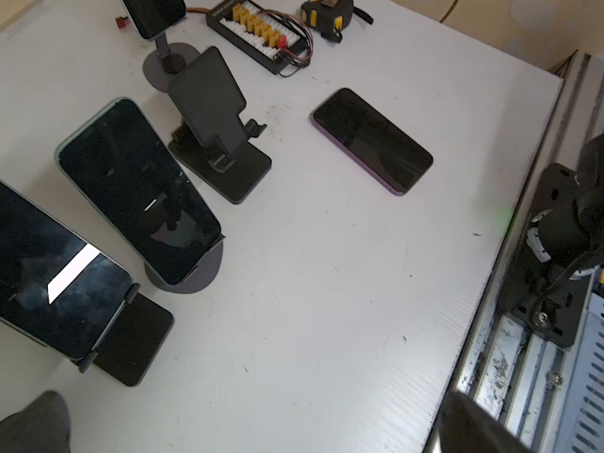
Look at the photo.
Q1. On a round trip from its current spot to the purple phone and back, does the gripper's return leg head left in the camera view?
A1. yes

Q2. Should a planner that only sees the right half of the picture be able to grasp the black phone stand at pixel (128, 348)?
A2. no

